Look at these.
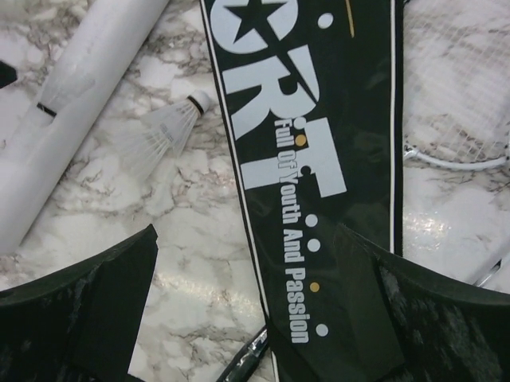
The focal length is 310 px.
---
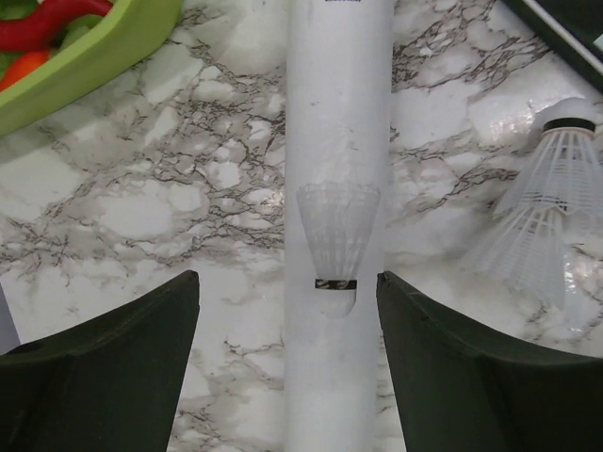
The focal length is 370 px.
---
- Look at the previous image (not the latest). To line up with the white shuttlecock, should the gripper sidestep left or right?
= left
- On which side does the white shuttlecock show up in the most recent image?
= right
